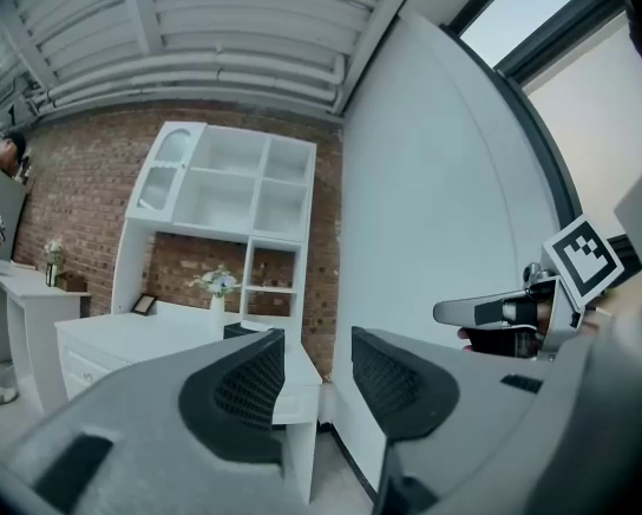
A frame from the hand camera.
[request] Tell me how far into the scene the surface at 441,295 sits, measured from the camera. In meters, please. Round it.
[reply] 0.51
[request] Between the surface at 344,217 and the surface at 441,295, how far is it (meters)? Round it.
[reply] 0.89
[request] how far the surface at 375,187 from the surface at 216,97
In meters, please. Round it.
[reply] 1.62
